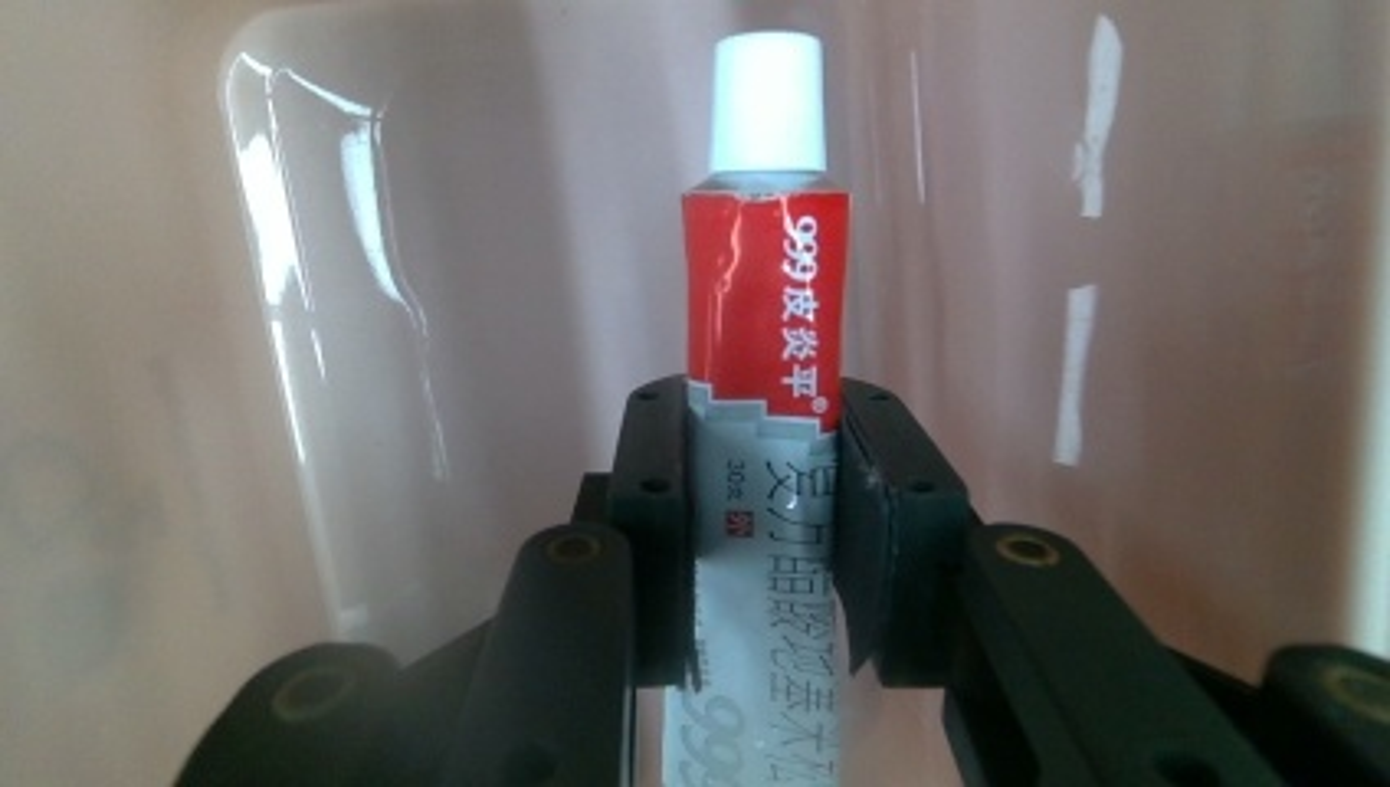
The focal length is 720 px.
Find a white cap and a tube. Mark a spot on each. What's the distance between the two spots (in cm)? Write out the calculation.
White cap: at (768, 106), depth ≈ 8.5 cm
Tube: at (755, 713), depth ≈ 9.3 cm
Offset across the image ≈ 7.6 cm
Depth offset = 9.3 − 8.5 = 0.8 cm
Total distance = √(offset across the image² + depth offset²) = √(7.6² + 0.8²) = 7.6 cm
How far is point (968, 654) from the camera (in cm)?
7.3
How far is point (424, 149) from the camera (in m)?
0.17
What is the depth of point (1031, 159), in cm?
16.5
